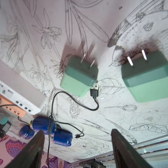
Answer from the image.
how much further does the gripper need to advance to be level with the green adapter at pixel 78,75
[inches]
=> 1.8 in from the fingertips.
